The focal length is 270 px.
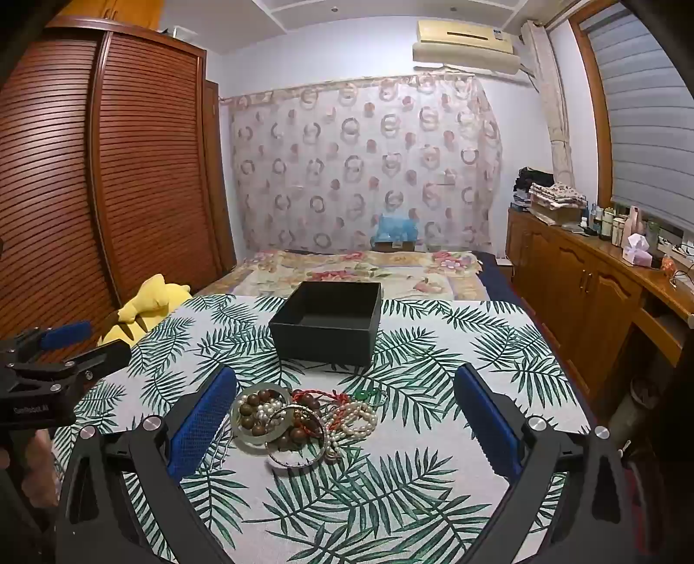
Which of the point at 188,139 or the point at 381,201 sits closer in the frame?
the point at 188,139

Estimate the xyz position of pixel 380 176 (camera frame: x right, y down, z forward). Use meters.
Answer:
(0.278, -0.937, 2.005)

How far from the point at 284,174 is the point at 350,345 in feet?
7.049

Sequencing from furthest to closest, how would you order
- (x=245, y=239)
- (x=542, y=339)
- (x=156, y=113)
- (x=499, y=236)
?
(x=245, y=239), (x=499, y=236), (x=156, y=113), (x=542, y=339)

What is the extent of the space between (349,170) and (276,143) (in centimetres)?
68.7

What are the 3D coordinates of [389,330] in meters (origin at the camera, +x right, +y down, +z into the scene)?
(0.065, 0.056, 0.391)

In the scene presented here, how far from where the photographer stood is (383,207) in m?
2.109

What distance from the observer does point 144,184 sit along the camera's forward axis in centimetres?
83.9

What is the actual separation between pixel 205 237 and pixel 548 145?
104.79 inches

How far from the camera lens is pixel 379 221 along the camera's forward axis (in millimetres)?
2160

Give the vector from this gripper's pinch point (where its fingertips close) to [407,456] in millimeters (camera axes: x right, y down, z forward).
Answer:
(55, 113, 77)

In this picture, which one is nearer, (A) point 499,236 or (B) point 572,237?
(B) point 572,237

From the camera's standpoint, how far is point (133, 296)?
2.773 feet

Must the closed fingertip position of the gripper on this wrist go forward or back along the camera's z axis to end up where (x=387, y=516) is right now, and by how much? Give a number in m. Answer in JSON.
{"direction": "forward", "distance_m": 0.026}

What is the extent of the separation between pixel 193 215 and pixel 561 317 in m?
2.135

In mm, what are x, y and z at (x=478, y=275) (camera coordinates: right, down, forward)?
(670, -86, 1235)

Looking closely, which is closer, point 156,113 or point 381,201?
point 156,113

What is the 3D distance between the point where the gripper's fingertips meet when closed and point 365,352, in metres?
0.188

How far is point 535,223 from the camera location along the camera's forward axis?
57.86 inches

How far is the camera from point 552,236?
1258mm

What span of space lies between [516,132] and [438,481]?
2426 mm

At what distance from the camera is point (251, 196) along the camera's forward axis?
222.6cm

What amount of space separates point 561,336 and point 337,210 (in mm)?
1914

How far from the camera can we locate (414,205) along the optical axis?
205.2cm

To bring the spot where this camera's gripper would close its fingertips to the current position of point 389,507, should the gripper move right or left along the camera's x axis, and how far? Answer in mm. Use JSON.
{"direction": "right", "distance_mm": 34}

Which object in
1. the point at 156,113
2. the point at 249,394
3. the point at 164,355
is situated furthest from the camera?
the point at 156,113

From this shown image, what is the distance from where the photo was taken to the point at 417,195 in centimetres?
201.4
